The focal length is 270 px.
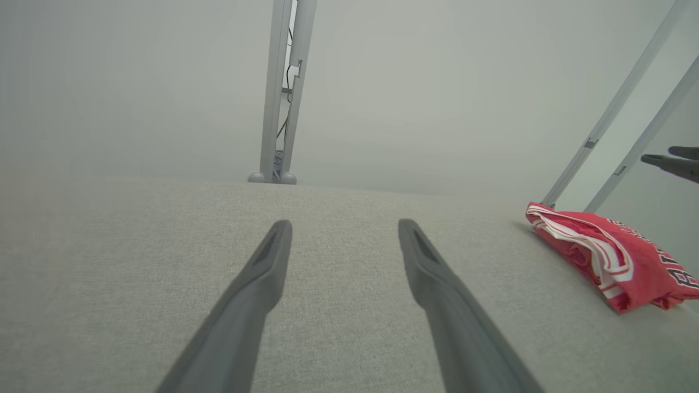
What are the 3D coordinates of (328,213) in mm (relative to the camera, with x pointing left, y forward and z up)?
(23, 329, -29)

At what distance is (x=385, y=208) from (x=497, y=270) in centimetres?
15.3

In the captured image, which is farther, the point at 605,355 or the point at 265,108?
the point at 265,108

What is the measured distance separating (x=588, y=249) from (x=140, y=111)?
2.468 feet

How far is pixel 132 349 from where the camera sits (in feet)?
0.498

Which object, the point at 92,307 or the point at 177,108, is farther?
the point at 177,108

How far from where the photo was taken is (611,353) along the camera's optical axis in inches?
9.35

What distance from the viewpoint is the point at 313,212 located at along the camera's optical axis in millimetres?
325

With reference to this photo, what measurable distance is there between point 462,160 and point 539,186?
38.6 centimetres

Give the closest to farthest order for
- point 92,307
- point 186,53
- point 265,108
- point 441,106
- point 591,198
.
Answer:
point 92,307 < point 186,53 < point 265,108 < point 441,106 < point 591,198

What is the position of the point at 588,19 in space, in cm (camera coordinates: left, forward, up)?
(-61.0, 64.3, 43.1)

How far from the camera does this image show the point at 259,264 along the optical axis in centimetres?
8.6

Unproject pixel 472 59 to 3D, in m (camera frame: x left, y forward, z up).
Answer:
(-0.293, 0.625, 0.306)

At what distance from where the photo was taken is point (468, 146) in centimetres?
76.2

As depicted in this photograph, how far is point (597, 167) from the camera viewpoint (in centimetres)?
87.7

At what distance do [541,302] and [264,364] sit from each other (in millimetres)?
276

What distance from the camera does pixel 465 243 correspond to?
0.339 metres

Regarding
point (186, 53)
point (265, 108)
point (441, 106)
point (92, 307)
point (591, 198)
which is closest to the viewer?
point (92, 307)

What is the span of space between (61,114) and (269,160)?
37.9 centimetres

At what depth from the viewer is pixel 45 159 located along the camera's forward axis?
19.26 inches

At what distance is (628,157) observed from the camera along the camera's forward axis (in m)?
0.806

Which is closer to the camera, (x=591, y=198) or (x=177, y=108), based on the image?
(x=177, y=108)

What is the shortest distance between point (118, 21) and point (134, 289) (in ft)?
1.550
